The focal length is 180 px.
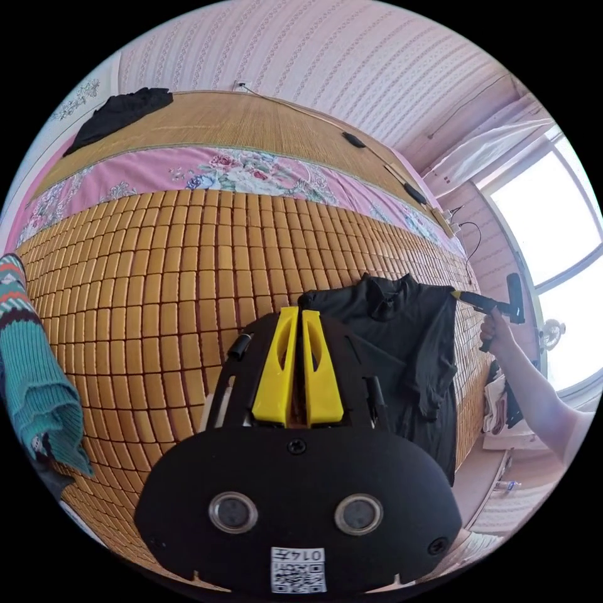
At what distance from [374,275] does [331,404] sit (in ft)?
1.142

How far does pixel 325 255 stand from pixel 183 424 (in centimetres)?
34.1

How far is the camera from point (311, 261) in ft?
0.996

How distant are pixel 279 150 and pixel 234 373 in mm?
593

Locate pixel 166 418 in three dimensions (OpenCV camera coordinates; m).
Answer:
(-0.164, 0.132, 0.144)

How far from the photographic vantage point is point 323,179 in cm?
41.7

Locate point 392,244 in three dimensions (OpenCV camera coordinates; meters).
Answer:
(0.245, -0.177, 0.446)

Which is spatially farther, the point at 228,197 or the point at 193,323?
the point at 228,197

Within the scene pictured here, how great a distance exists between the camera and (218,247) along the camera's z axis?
0.787ft

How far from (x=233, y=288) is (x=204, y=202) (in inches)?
7.08

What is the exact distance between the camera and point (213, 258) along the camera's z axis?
23.2 centimetres

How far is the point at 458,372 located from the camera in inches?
16.83

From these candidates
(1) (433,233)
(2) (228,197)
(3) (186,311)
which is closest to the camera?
(3) (186,311)

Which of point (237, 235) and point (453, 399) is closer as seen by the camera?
point (237, 235)

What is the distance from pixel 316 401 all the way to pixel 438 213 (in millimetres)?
1211

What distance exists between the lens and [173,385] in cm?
16.3

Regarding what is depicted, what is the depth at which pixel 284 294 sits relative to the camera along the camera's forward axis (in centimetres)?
26.3

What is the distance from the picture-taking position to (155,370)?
15.8 cm

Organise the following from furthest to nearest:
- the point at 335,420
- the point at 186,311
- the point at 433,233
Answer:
the point at 433,233 → the point at 186,311 → the point at 335,420

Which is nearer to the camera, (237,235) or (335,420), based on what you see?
(335,420)

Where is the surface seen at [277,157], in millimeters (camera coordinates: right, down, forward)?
(-76, -407, 378)

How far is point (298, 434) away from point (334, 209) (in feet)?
1.432

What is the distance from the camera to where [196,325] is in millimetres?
197
